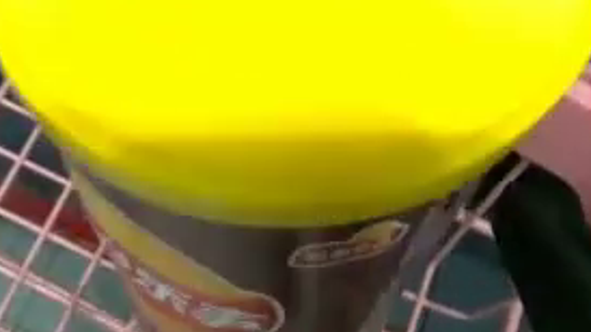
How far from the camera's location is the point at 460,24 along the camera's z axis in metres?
0.074

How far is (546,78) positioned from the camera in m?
0.074

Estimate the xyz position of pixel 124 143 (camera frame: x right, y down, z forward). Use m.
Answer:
(-0.016, -0.002, 0.065)

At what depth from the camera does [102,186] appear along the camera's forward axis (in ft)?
0.251

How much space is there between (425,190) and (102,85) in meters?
0.033

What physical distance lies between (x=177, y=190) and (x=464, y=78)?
0.030 m

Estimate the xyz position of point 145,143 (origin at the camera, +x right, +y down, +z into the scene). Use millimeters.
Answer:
(-14, -2, 65)

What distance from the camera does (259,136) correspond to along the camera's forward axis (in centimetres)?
6.7

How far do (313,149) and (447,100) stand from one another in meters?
0.014

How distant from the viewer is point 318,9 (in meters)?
0.073

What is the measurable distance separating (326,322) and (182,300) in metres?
0.021

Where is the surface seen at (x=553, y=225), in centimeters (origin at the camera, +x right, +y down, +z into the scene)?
(3.9, 0.9, 11.5)

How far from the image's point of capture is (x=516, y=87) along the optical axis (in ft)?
0.239

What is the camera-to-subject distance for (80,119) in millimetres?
66

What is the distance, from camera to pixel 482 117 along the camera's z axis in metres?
0.071

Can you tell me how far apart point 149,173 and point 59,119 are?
1.1cm

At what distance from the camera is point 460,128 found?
7.0 centimetres
